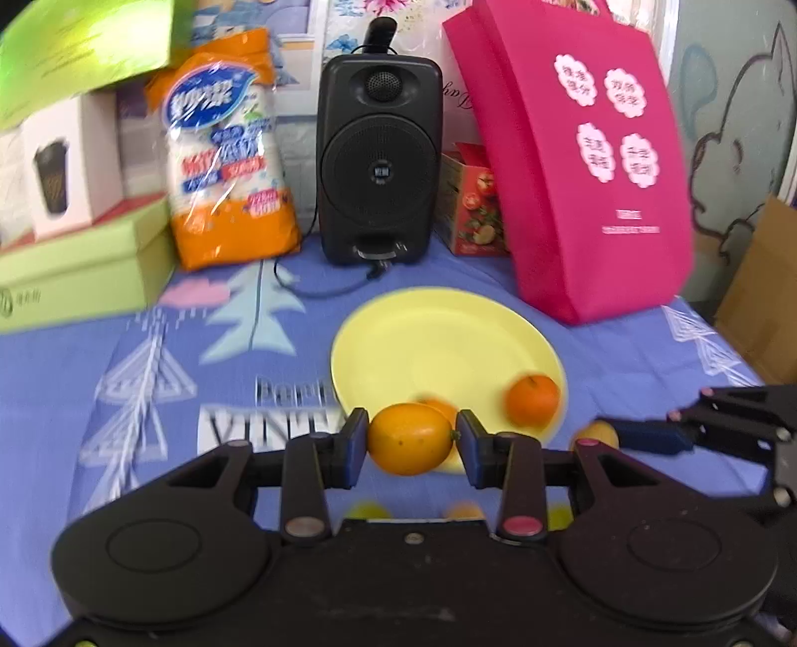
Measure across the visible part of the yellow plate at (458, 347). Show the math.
Real size ~ 18.7 cm
Opposite edges: (333, 342), (564, 376)
Size in pixels = sqrt((564 - 333)**2 + (376 - 342)**2) = 233 px
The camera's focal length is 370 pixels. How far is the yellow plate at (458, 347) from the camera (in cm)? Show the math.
Distance from the camera = focal length * real size / size in pixels = 370 * 18.7 / 233 = 29.7 cm
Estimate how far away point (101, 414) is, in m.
0.208
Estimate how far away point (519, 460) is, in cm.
8.9
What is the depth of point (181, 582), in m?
0.040
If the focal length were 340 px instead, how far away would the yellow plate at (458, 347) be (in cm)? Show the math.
Distance from the camera = focal length * real size / size in pixels = 340 * 18.7 / 233 = 27.3 cm
